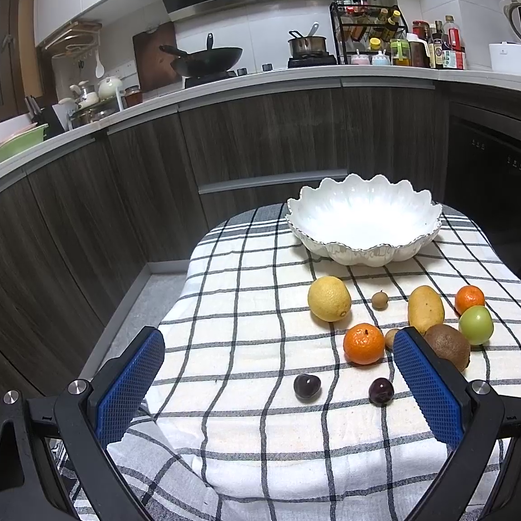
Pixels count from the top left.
Q: Could you work out the distance between the checked cloth at [237, 440] and the lemon at [328, 298], in centimetres? Leave out the unit.
A: 19.3
Q: Give me the width of the lemon, please. (in centimetres) Leave out the unit.
A: 5.3
Q: what depth is the checked cloth at
(in centimetres) Leave out the unit.
A: 22.8
Q: Guess how far the lemon is from the lens. (in centimetres) Leave out the unit.
A: 32.8
